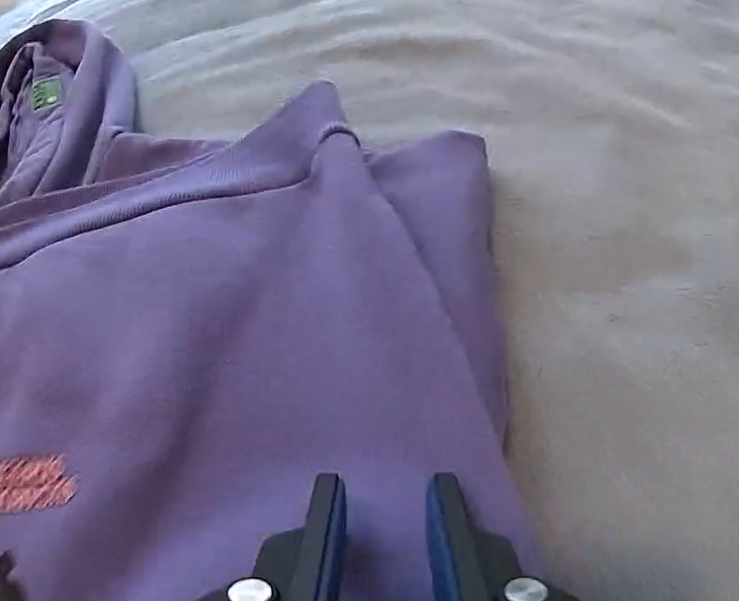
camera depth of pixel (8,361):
17.2 cm.
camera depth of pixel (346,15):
37.0 cm.
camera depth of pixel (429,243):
17.8 cm.
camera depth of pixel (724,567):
11.5 cm.
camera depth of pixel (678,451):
14.1 cm.
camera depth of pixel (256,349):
15.9 cm.
